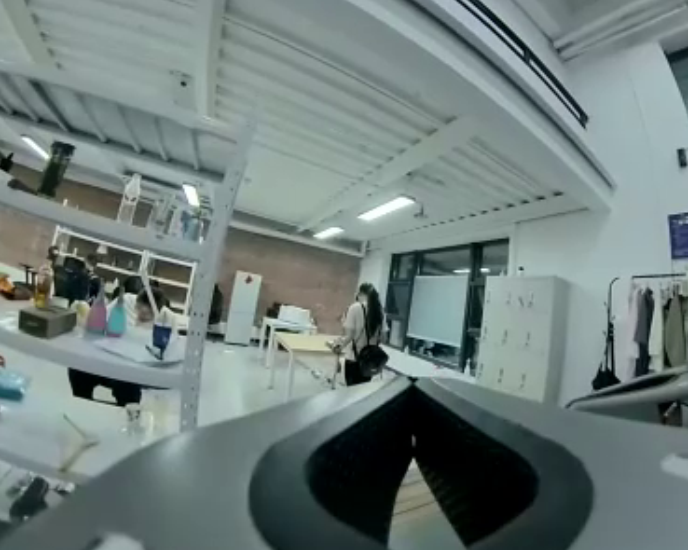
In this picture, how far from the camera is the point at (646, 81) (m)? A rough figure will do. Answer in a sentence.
The camera sees the point at (646, 81) at a depth of 1.63 metres.
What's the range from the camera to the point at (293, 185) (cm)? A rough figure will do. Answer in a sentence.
The point at (293, 185) appears at a camera distance of 418 centimetres.
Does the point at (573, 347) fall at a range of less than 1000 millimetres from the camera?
no
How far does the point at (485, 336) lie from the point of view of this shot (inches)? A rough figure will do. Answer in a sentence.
The range from the camera to the point at (485, 336) is 121 inches.
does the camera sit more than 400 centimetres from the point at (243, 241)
yes
